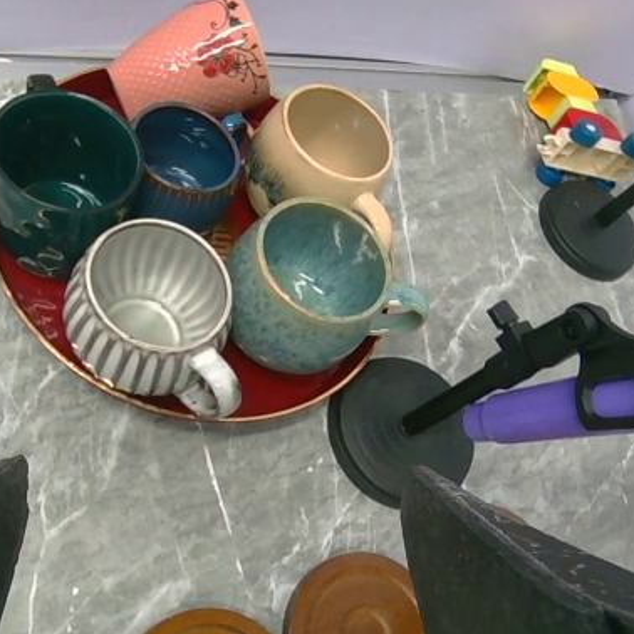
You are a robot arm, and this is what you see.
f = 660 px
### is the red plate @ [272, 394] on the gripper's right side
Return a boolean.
True

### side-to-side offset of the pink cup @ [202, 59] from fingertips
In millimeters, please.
Roughly 25 mm to the left.

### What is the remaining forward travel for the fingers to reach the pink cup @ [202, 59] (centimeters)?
About 38.3 cm, forward only.

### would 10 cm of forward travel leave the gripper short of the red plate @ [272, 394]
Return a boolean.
True

